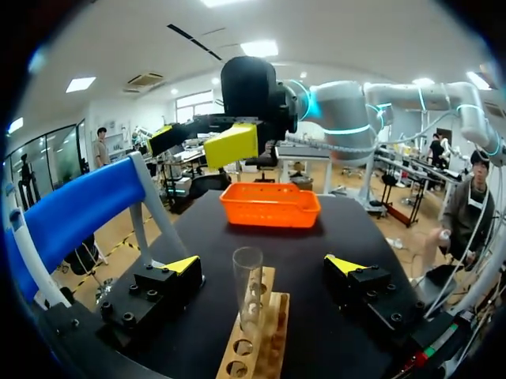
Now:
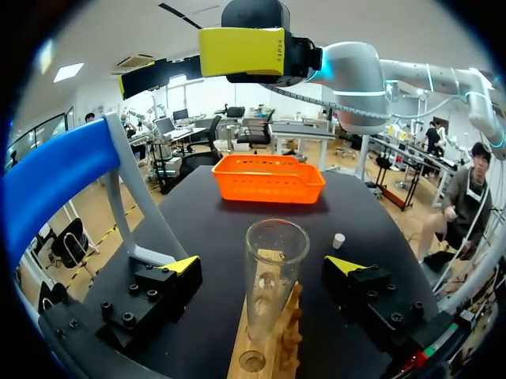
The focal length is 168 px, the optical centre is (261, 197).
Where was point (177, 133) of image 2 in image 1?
[187, 155]
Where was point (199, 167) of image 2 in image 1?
[208, 192]
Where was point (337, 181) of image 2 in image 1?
[333, 206]
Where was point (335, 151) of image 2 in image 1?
[342, 171]
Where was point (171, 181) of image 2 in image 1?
[181, 201]
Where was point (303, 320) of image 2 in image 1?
[292, 326]
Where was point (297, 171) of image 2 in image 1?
[296, 199]
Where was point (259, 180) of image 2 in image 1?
[261, 207]
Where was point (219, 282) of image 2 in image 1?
[223, 293]
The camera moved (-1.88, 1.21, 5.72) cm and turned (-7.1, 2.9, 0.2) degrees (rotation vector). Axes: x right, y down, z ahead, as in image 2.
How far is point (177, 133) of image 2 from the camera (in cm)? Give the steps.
Match in image 1: (187, 155)
Lens distortion: too large to triangulate
Depth ≈ 177.6 cm
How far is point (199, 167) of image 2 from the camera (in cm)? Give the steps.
Match in image 1: (208, 192)
Lens distortion: small
With the camera's turn undone = (208, 192) rotated by (7.1, -2.9, -0.2) degrees = (198, 171)
Disparity in y = 171 - 167 = 4 px, too small to triangulate
Depth ≈ 68.1 cm
